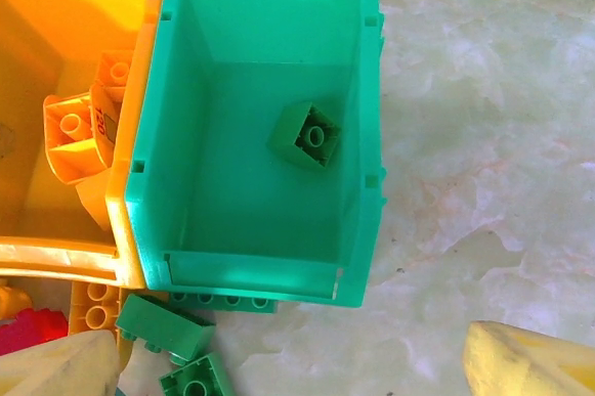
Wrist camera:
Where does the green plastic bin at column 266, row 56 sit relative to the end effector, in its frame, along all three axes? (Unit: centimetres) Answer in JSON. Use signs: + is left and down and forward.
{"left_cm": 1.3, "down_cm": -3.9, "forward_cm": 23.3}
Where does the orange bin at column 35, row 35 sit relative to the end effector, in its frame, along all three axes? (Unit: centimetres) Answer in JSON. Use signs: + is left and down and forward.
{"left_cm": 17.5, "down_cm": -5.5, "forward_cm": 22.6}
